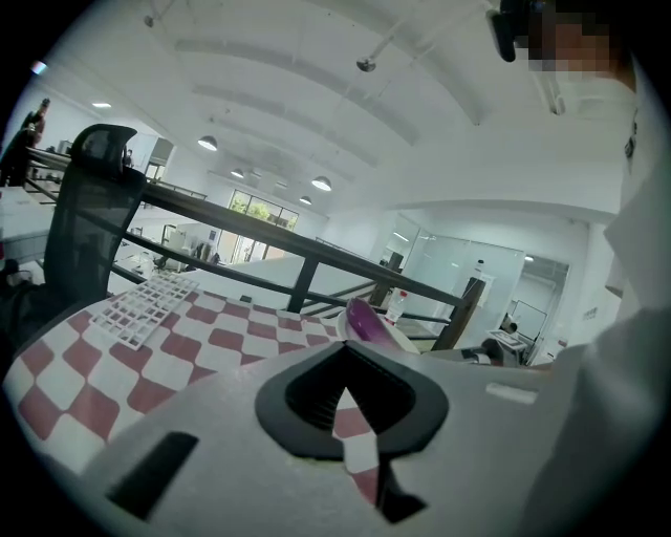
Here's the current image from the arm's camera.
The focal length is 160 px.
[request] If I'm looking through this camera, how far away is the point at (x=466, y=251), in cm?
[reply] From the viewpoint of this photo, the point at (x=466, y=251) is 331 centimetres away.
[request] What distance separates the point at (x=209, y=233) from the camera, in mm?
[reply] The z-distance from the camera to the point at (x=209, y=233) is 5239 millimetres.
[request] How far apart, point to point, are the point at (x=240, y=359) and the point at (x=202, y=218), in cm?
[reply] The straight-line distance between the point at (x=240, y=359) and the point at (x=202, y=218) is 50 centimetres.
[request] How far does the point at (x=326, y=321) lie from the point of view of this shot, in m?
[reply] From where the picture was taken, the point at (x=326, y=321) is about 0.66 metres away.
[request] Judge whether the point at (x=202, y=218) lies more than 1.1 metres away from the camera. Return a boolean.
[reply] False
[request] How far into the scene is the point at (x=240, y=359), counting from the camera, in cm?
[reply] Seen from the camera, the point at (x=240, y=359) lies at a depth of 30 centimetres.
